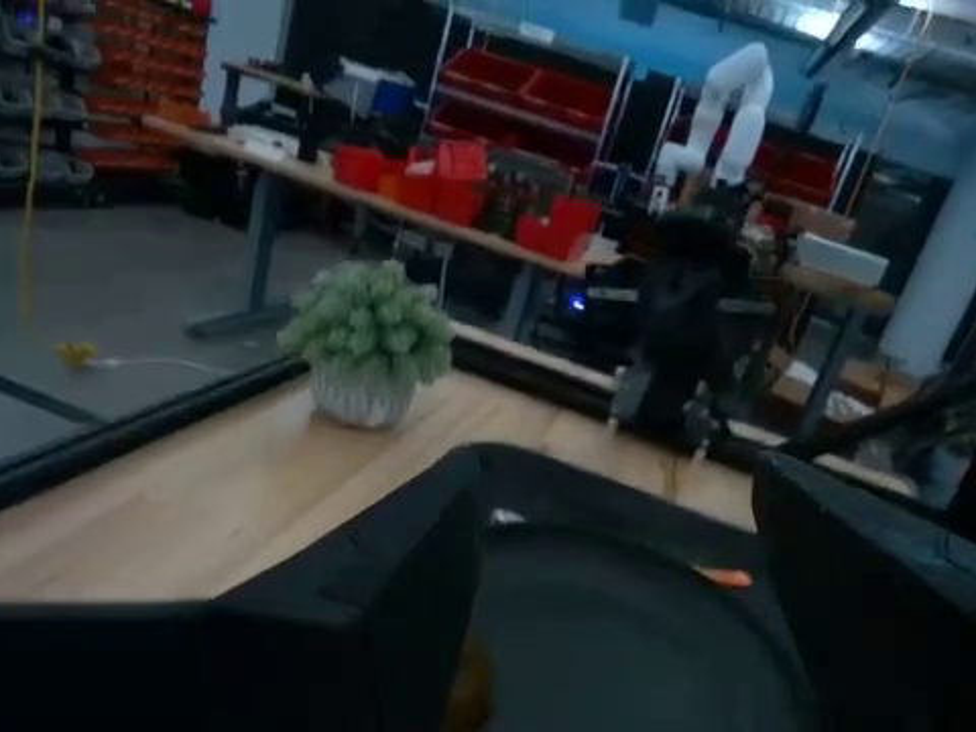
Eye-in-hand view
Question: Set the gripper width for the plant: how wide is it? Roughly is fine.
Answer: 132 mm

